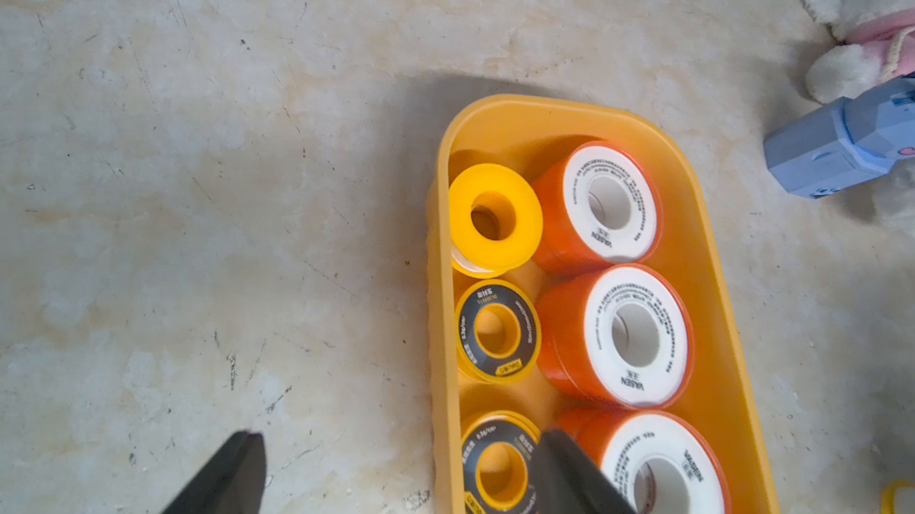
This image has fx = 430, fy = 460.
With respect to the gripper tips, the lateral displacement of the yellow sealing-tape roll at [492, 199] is five centimetres right.
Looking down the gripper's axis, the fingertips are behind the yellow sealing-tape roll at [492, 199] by sixteen centimetres.
